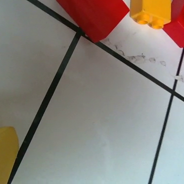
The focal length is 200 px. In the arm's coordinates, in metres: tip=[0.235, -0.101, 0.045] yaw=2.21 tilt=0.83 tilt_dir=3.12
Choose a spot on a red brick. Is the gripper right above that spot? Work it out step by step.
Red brick: pixel (92, 2)
Where the gripper would land: (77, 127)
Error right in the image ~ 0.000 m
Error up in the image ~ 0.077 m
Image right, in the arm's axes = (cos(yaw), sin(yaw)) = (cos(2.21), sin(2.21)) = (-0.597, 0.803)
Image up, in the arm's axes = (-sin(yaw), cos(yaw)) = (-0.803, -0.597)
Move = error right * image right + error up * image up = 0.000 * (-0.597, 0.803) + 0.077 * (-0.803, -0.597) = (-0.062, -0.046) m
Goal = tip + move = (0.235, -0.101) + (-0.062, -0.046) = (0.173, -0.147) m
Distance to move = sqrt((-0.062)**2 + (-0.046)**2) = 0.077 m
Lined up (within 0.02 m)? 0.077 >= 0.02, so no
